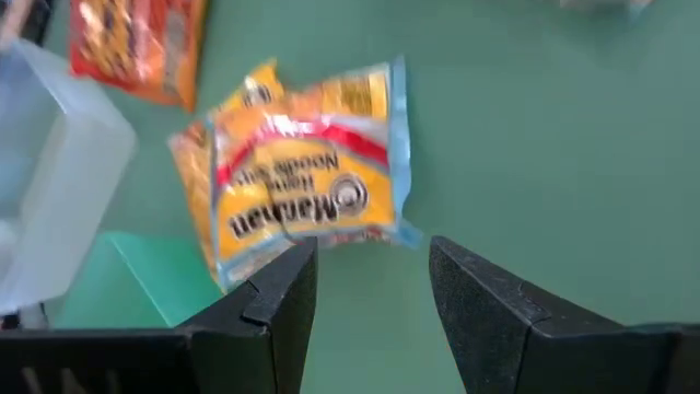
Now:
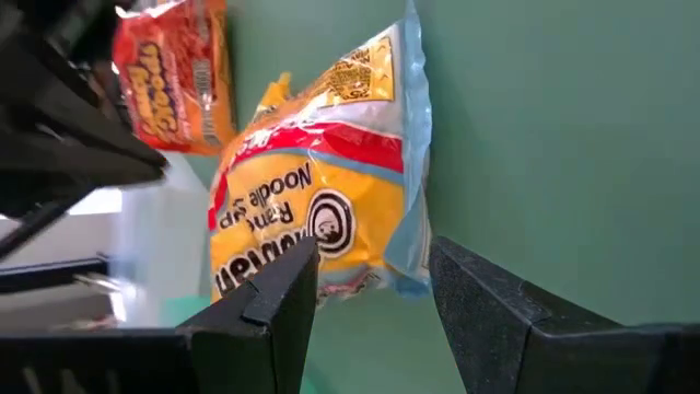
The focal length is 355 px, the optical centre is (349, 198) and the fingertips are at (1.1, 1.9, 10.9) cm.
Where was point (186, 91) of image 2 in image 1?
[153, 35]
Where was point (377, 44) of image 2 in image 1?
[376, 80]
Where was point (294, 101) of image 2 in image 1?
[301, 96]
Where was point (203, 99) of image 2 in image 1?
[170, 48]
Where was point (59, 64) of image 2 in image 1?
out of view
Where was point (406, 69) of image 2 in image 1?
[393, 102]
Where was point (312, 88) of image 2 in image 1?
[319, 91]
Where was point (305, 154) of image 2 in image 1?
[332, 147]
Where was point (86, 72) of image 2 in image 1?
out of view
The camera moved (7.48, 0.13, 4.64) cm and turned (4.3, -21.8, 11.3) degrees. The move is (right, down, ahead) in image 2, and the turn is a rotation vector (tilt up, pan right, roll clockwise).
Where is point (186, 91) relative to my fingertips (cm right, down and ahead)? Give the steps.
In image 1: (153, 35)
Lens distortion: small
Corrected for the turn = (153, 35) rotated by (-4.3, 21.8, -11.3) degrees = (286, 107)
Parallax in x = 286 - 186 = 100 px
Pixels from centre = 286 - 349 = -63 px
Depth = (focal length * move right - pixels from centre * move ahead) / parallax = (355 * 7.48 - (-63) * 4.64) / 100 = (2655.4 - (-292.32)) / 100 = 2947.72 / 100 = 29.5 cm
Right of the camera = (x - centre x) * depth / focal length = (186 - 349) * 29.5 / 355 = -13.5 cm
Down from the camera = (y - centre y) * depth / focal length = (91 - 198) * 29.5 / 355 = -8.9 cm
Offset = (right, down, depth) - fingertips = (-13.5, -8.9, 29.5) - (1.1, 1.9, 10.9) = (-14.6, -10.8, 18.6) cm
Between the fingers? no
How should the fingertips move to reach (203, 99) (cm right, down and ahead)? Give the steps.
In image 1: (170, 48)
Lens distortion: small
Corrected for the turn = (170, 48) rotated by (-4.3, 21.8, -11.3) degrees = (301, 114)
Parallax in x = 301 - 203 = 98 px
Pixels from centre = 301 - 349 = -48 px
Depth = (focal length * move right - pixels from centre * move ahead) / parallax = (355 * 7.48 - (-48) * 4.64) / 98 = (2655.4 - (-222.72)) / 98 = 2878.12 / 98 = 29.4 cm
Right of the camera = (x - centre x) * depth / focal length = (203 - 349) * 29.4 / 355 = -12.1 cm
Down from the camera = (y - centre y) * depth / focal length = (99 - 198) * 29.4 / 355 = -8.2 cm
Offset = (right, down, depth) - fingertips = (-12.1, -8.2, 29.4) - (1.1, 1.9, 10.9) = (-13.2, -10.1, 18.5) cm
Between the fingers? no
